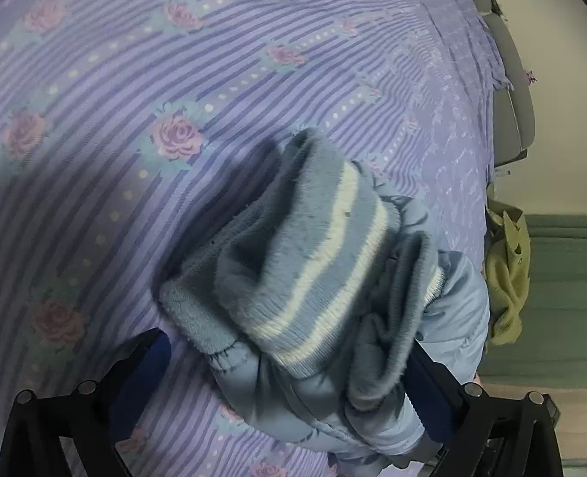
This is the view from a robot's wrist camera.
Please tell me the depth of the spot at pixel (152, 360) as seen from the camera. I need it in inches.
3.0in
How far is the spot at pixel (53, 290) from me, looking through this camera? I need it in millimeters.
58mm
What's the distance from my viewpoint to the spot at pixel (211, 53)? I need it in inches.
3.3in
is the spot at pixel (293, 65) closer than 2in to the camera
no
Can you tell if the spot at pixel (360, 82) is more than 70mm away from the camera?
yes
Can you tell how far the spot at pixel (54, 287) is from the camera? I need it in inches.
2.3in
